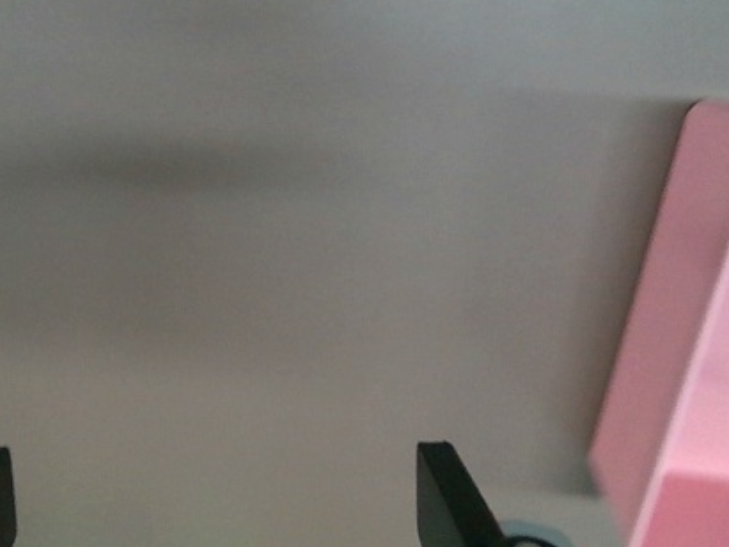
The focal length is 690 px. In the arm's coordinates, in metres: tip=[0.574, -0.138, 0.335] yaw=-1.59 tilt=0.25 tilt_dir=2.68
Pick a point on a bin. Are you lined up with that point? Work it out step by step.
Bin: at (685, 363)
Spot straight below the gripper: (294, 129)
Offset right in the image ≈ 0.245 m
Offset up in the image ≈ -0.121 m
Image right, in the arm's axes = (cos(yaw), sin(yaw)) = (cos(-1.59), sin(-1.59)) = (-0.019, -1.000)
Image up, in the arm's axes = (-sin(yaw), cos(yaw)) = (1.000, -0.019)
Move = offset right × image right + offset up × image up = 0.245 × (-0.019, -1.000) + (-0.121) × (1.000, -0.019) = (-0.126, -0.243) m
Goal = tip + move = (0.574, -0.138) + (-0.126, -0.243) = (0.448, -0.381) m
Length of the move = √((-0.126)² + (-0.243)²) = 0.274 m
Lined up (within 0.02 m)? 0.274 ≥ 0.02, so no
